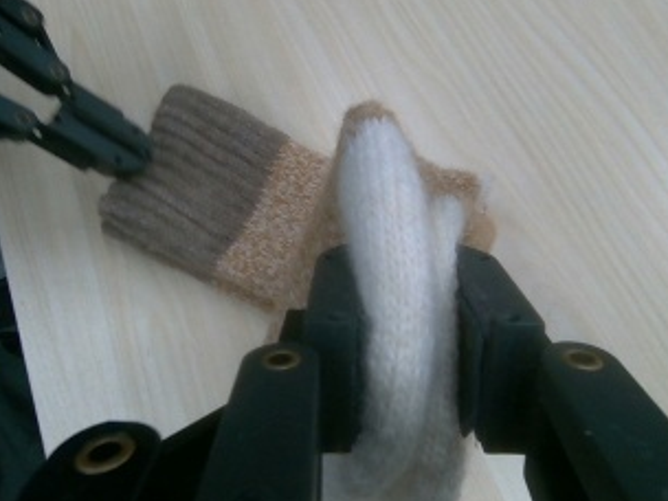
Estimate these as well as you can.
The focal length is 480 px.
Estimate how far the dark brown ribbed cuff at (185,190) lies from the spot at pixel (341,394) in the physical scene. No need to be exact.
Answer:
19 cm.
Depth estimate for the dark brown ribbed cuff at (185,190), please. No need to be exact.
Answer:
24 cm.
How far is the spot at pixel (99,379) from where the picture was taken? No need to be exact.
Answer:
24 cm.
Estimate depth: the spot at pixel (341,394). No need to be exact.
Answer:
8 cm.
